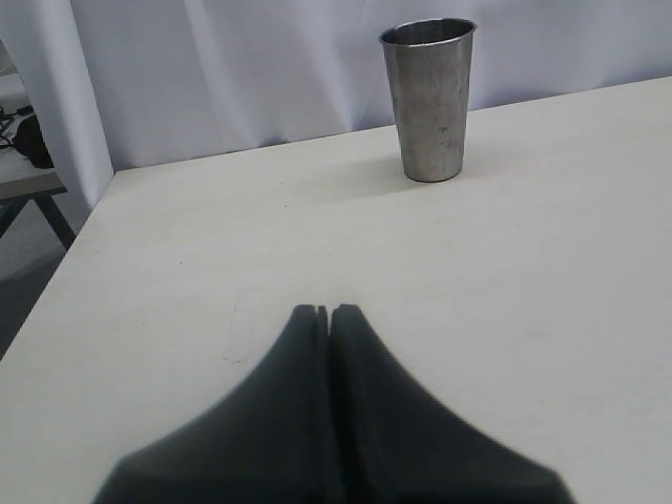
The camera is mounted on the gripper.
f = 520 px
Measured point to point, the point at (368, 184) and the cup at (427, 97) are 5 inches apart.
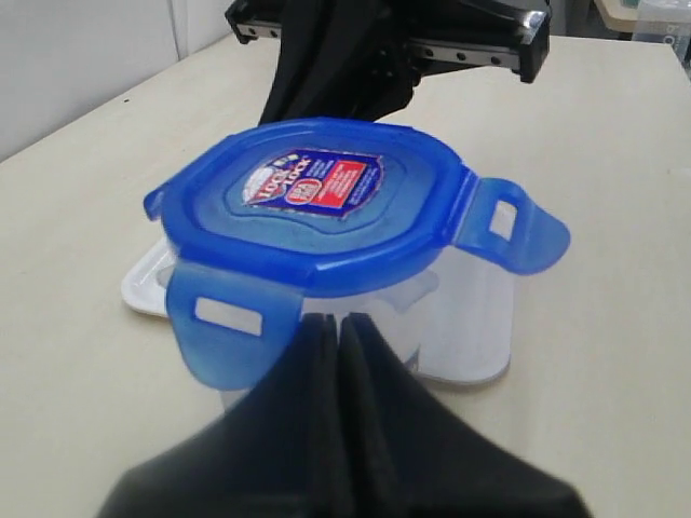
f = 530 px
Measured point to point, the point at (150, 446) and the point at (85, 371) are 3 inches apart.
